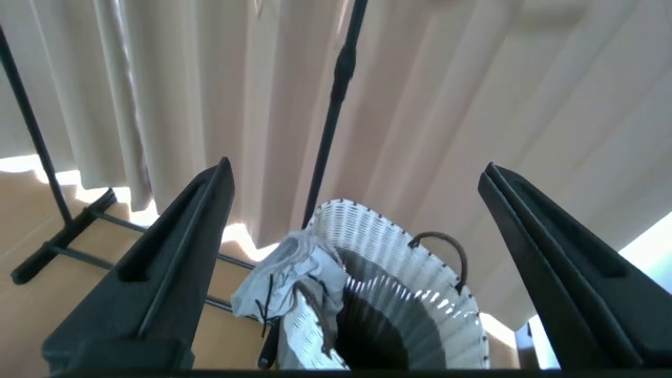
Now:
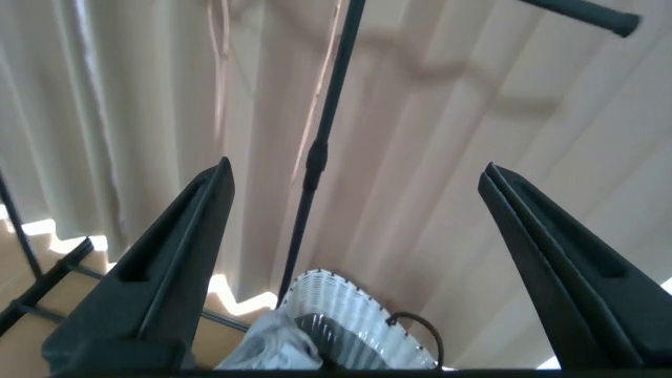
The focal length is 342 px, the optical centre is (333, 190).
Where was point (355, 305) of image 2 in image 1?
[377, 233]
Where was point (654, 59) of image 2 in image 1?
out of view
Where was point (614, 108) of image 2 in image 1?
[640, 17]
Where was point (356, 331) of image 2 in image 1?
[378, 259]
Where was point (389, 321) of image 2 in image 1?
[411, 244]
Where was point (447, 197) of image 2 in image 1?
[467, 126]
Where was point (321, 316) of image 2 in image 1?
[343, 249]
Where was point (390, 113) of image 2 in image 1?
[411, 34]
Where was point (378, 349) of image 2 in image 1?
[400, 274]
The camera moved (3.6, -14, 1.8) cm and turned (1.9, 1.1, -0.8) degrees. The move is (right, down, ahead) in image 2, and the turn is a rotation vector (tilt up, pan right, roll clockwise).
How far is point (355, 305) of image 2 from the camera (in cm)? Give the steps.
Match in image 1: (377, 233)
Lens distortion: small
Corrected for the turn = (377, 233) rotated by (-1.9, -1.1, 0.8) degrees = (370, 245)
Disparity in y = 245 - 305 = -60 px
Pixels from centre = 245 - 190 = 55 px
Depth = (focal length * move down - pixels from centre * move ahead) / disparity = (342 * (-14) - 55 * 1.8) / (-60) = (-4788 - 99) / (-60) = -4887 / (-60) = 81.5 cm
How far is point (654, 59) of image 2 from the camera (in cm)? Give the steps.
Match in image 1: out of view, so can't triangulate
Estimated depth ≈ 56.3 cm
